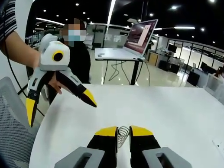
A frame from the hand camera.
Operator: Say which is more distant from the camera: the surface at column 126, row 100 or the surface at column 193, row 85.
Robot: surface at column 193, row 85
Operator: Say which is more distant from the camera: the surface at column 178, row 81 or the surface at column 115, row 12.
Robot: surface at column 115, row 12
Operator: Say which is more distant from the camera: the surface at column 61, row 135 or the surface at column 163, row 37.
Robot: surface at column 163, row 37
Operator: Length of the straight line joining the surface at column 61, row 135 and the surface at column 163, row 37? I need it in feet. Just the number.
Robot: 21.4
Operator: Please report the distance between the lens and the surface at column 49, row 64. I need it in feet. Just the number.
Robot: 0.6
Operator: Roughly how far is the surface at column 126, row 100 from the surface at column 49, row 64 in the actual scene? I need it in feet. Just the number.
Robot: 1.0
